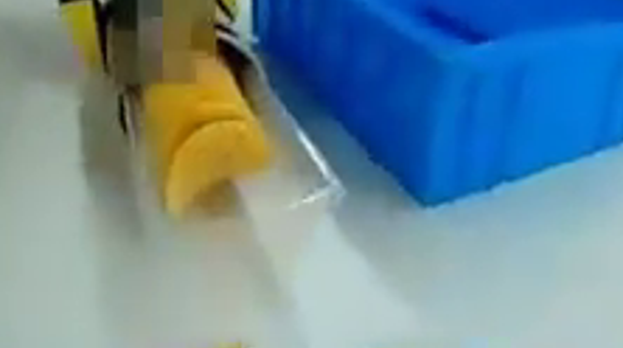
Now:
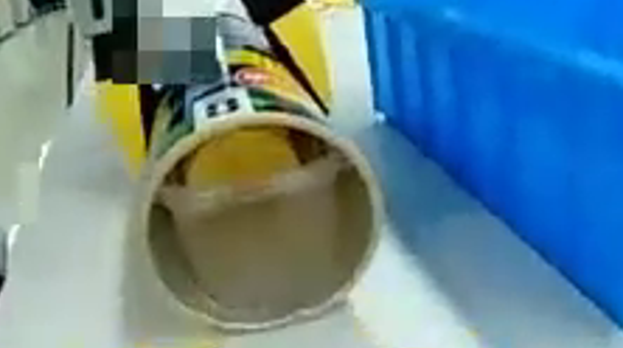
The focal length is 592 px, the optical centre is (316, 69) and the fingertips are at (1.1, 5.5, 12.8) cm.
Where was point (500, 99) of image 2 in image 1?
[345, 34]
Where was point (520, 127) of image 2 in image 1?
[357, 58]
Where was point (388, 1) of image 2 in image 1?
out of view
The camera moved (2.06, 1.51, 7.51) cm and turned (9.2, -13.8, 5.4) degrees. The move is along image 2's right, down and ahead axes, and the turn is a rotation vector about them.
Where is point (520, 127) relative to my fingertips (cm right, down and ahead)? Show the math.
In image 1: (357, 58)
Lens distortion: small
Corrected for the turn = (357, 58) rotated by (-9.2, 13.8, -5.4) degrees = (510, 145)
Shift in y = 145 - 127 = 18 px
Pixels from centre = 145 - 69 = 76 px
Depth = (focal length * move down - pixels from centre * move ahead) / shift = (592 * 1.51 - 76 * 7.51) / 18 = (893.92 - 570.76) / 18 = 323.16 / 18 = 18.0 cm
Right of the camera ~ 6.4 cm
Down from the camera ~ 1.9 cm
From the fingertips = (right, down, depth) - fingertips = (6.4, 1.9, 18.0) - (1.1, 5.5, 12.8) = (5.3, -3.6, 5.2) cm
Is that point where the fingertips would close? no
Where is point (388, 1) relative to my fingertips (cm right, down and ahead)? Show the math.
In image 1: out of view, so can't triangulate
Depth ~ 27.0 cm
Right of the camera = (x - centre x) * depth / focal length = (388 - 316) * 27.0 / 592 = 3.3 cm
Down from the camera = (y - centre y) * depth / focal length = (1 - 69) * 27.0 / 592 = -3.1 cm
From the fingertips = (right, down, depth) - fingertips = (3.3, -3.1, 27.0) - (1.1, 5.5, 12.8) = (2.2, -8.6, 14.2) cm
Is that point where the fingertips would close? no
